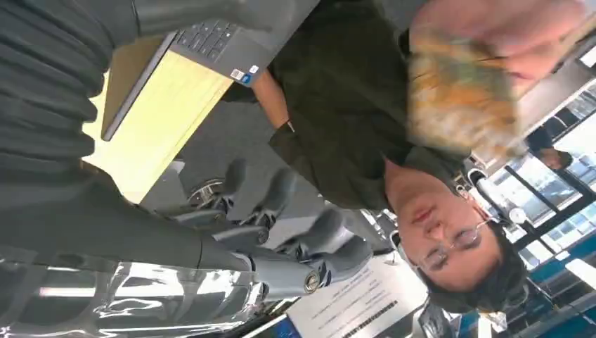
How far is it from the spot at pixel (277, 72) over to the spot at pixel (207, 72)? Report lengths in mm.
Estimated: 255 mm.
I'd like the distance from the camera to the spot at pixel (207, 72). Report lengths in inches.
20.9 in.
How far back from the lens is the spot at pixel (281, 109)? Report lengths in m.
The camera is 0.806 m from the spot at pixel (281, 109).
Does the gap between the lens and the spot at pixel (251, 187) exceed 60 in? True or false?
True
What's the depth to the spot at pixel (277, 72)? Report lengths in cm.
Maybe 75.1 cm.
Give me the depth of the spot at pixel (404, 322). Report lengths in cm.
653.7 cm, roughly.
